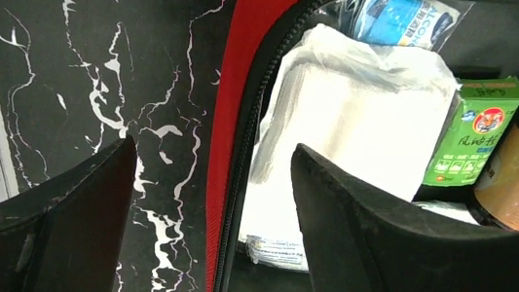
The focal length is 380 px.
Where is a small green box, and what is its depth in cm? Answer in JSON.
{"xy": [488, 102], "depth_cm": 17.9}
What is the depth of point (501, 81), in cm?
18.8
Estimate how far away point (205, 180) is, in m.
0.244
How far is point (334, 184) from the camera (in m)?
0.099
